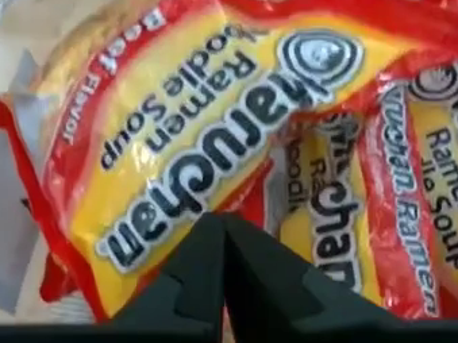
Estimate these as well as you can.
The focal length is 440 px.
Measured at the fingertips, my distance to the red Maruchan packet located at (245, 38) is 59 millimeters.
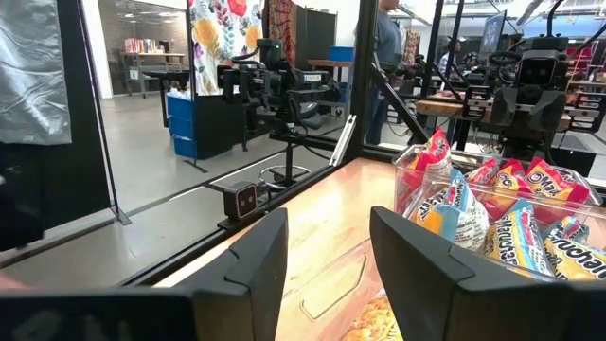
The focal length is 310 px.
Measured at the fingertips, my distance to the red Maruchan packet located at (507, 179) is 422 millimeters.
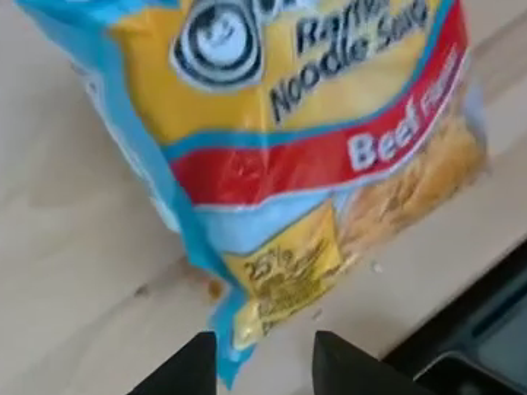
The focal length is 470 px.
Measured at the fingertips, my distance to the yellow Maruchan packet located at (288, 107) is 57 millimeters.
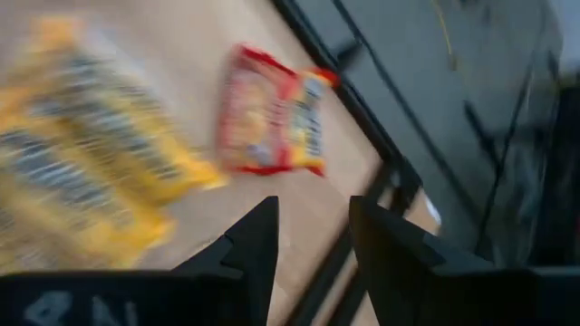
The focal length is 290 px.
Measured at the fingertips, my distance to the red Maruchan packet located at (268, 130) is 201 millimeters.
